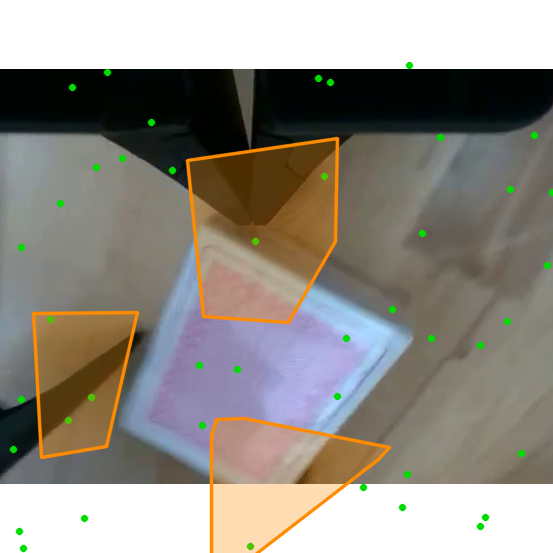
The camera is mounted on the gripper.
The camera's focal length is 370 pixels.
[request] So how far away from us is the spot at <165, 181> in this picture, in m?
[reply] 0.118m
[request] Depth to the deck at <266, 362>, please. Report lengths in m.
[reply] 0.113m
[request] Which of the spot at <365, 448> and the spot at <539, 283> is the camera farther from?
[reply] the spot at <365, 448>
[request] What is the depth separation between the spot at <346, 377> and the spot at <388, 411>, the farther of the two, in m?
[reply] 0.026m
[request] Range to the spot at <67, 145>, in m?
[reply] 0.121m
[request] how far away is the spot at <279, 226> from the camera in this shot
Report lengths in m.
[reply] 0.116m
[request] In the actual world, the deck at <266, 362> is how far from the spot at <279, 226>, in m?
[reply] 0.042m
